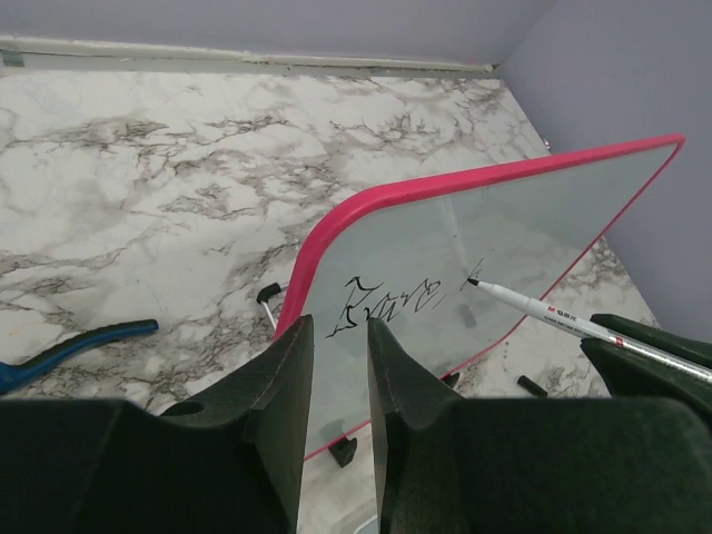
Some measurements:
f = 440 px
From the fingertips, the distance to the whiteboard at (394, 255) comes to 4.1cm.
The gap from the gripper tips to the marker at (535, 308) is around 13.8cm.
